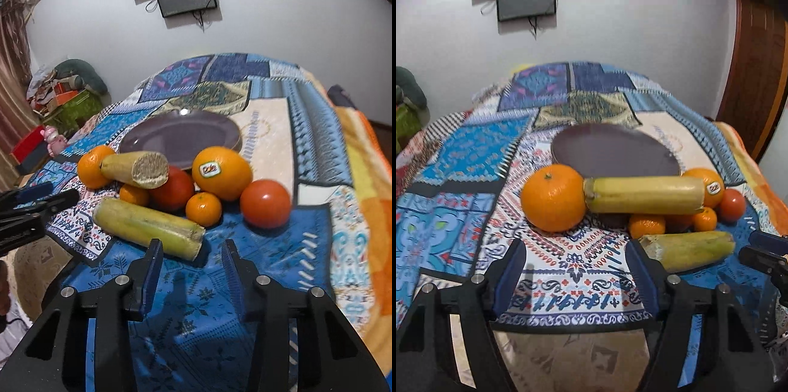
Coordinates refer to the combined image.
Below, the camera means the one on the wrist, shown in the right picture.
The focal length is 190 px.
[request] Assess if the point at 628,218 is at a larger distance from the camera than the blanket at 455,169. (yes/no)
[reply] No
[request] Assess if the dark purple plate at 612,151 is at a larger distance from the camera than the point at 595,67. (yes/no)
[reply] No
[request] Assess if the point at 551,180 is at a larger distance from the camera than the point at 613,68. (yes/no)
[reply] No
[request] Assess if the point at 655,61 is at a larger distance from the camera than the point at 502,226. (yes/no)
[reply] Yes
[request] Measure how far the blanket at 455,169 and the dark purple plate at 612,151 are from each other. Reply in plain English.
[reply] distance from the blanket at 455,169 to the dark purple plate at 612,151 is roughly 254 mm
